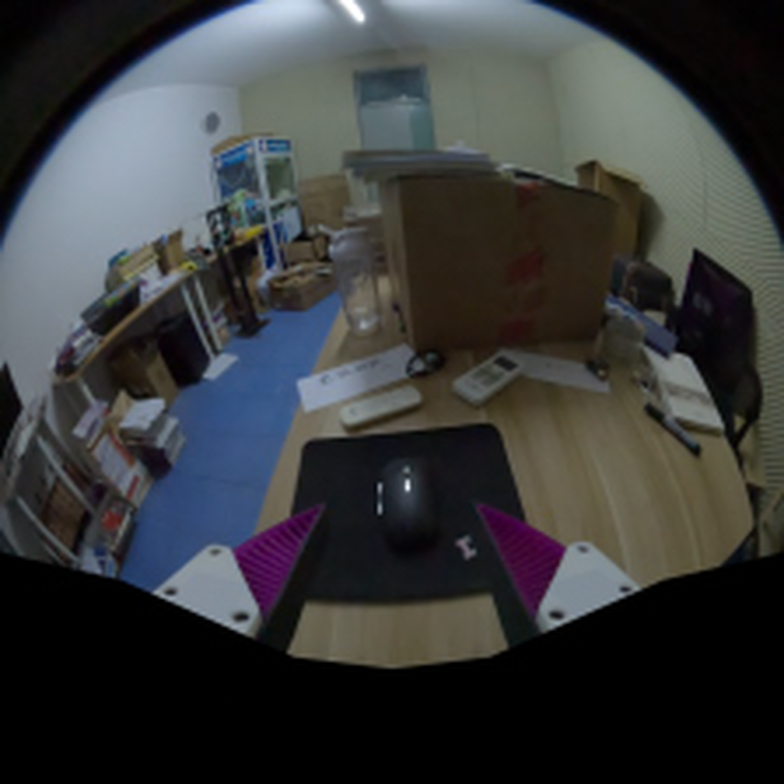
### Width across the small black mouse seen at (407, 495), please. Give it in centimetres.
5.5 centimetres

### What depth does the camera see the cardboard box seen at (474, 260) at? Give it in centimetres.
It's roughly 43.3 centimetres from the lens.

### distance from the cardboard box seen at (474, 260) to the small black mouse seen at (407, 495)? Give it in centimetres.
Straight line: 35.5 centimetres.

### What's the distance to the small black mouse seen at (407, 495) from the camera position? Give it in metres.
0.287 metres from the camera.

